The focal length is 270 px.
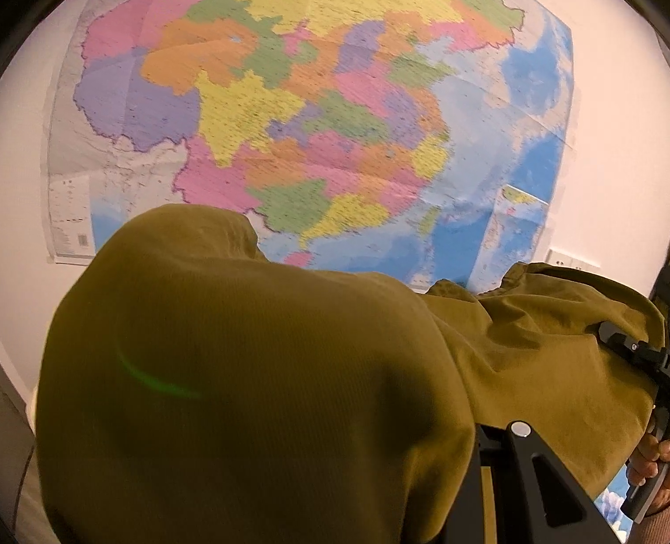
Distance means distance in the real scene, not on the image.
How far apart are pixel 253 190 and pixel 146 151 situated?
177 millimetres

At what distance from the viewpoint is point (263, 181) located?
321 millimetres

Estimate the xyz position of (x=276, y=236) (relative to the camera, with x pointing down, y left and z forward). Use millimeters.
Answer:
(-47, 78, 357)

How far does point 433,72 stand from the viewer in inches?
10.34

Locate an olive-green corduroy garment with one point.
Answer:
(254, 386)

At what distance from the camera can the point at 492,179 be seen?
0.334m

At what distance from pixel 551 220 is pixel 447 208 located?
234 millimetres

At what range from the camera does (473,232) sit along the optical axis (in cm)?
37.2

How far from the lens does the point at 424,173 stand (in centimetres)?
32.6

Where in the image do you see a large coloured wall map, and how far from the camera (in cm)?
[321, 134], 29.7 cm

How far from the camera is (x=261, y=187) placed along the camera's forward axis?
32.4 cm

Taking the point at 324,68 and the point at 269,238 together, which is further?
the point at 269,238

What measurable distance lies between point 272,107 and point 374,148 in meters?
0.135

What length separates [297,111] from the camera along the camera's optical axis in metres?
0.282

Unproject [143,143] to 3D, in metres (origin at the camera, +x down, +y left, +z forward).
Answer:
(-0.183, 0.268, 0.277)

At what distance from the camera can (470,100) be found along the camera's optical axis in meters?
0.279

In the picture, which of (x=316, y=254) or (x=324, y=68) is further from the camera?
(x=316, y=254)

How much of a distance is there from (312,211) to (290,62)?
0.655ft
